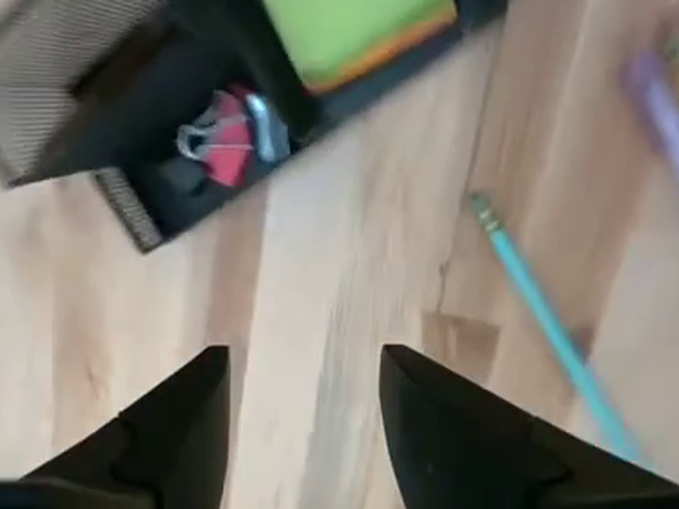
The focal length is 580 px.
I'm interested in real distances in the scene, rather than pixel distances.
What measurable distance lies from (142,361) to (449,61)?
24.4cm

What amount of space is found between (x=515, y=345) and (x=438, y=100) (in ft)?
0.430

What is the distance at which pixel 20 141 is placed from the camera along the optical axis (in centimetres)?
23.9

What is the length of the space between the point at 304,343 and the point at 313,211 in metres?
0.076

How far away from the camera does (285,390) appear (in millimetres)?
339

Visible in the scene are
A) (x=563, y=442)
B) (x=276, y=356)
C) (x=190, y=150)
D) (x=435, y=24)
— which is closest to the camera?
(x=563, y=442)

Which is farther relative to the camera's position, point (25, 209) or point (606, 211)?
point (25, 209)

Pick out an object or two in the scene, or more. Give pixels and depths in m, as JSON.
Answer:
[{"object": "binder clip", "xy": [224, 134], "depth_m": 0.295}]

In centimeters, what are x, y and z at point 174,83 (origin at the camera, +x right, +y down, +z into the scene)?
(-7.9, -8.1, 26.8)

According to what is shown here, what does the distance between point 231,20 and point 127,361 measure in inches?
8.39

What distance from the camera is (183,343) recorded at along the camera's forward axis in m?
0.341

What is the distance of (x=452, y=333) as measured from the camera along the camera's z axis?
318 mm

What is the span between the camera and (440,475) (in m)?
0.081

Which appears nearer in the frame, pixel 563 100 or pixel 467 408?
pixel 467 408

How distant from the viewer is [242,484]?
1.175 feet

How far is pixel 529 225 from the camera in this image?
300mm

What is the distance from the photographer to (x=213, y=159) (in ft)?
0.990

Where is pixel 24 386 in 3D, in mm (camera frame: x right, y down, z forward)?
(-215, 90, 365)
